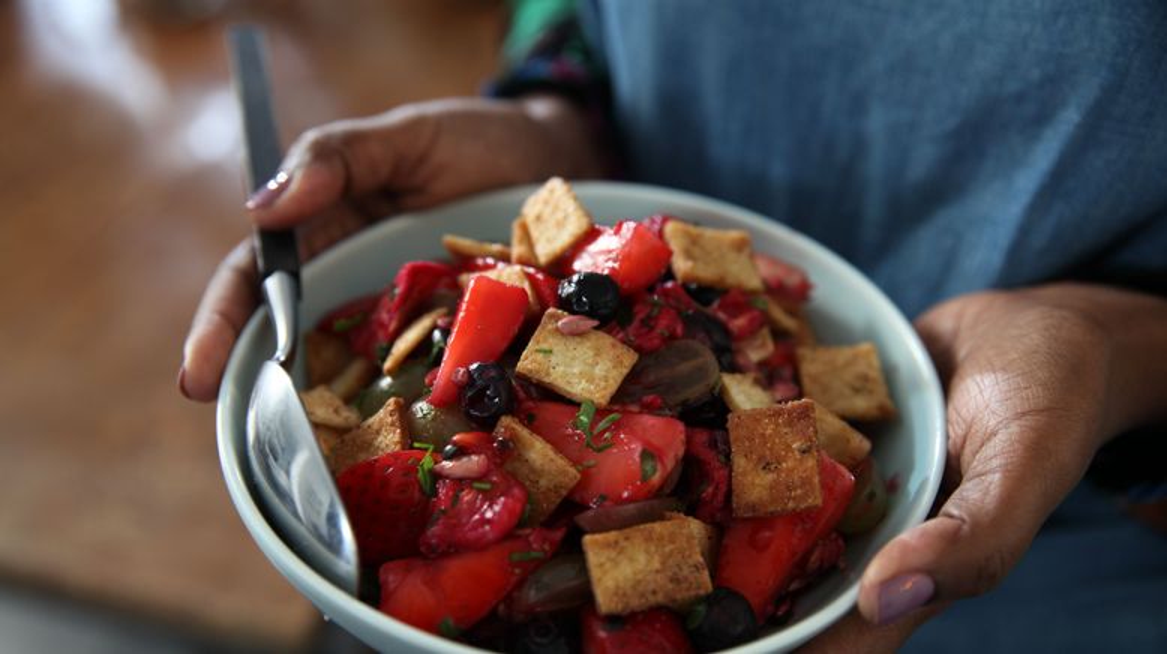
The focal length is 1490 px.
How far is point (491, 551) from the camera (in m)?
0.385
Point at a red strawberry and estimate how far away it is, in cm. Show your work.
Pixel: (462, 581)
Edges: (381, 609), (558, 545)
Apparent span = √((558 − 381)² + (609 − 545)²) = 188 px
Real span ≈ 4.8 cm
Distance from the camera = focal length × real span ÷ apparent span = 1490 × 4.8 ÷ 188 = 38.0 cm
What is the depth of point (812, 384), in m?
0.457
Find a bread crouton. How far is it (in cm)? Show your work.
Pixel: (647, 567)
Edges: (588, 573), (704, 560)
Apparent span = √((704 − 588)² + (573 − 560)²) = 117 px
Real span ≈ 3.0 cm
Distance from the camera = focal length × real span ÷ apparent span = 1490 × 3.0 ÷ 117 = 38.2 cm
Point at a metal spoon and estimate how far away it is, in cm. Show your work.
Pixel: (273, 387)
Edges: (242, 27), (318, 572)
Apparent span = √((318 − 242)² + (572 − 27)²) = 550 px
Real span ≈ 15.0 cm
Distance from the camera = focal length × real span ÷ apparent span = 1490 × 15.0 ÷ 550 = 40.6 cm
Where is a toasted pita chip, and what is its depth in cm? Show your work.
Pixel: (774, 459)
Edges: (767, 515), (780, 404)
Apparent span = √((780 − 767)² + (515 − 404)²) = 112 px
Real span ≈ 3.0 cm
Distance from the camera = focal length × real span ÷ apparent span = 1490 × 3.0 ÷ 112 = 39.9 cm
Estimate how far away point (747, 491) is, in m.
0.401
